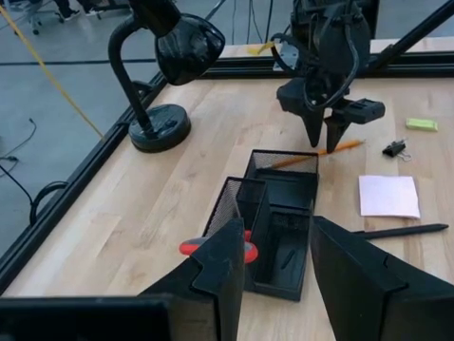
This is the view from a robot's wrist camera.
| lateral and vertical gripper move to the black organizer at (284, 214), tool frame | right 4 centimeters, then down 14 centimeters |
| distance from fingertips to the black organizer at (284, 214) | 31 centimeters |
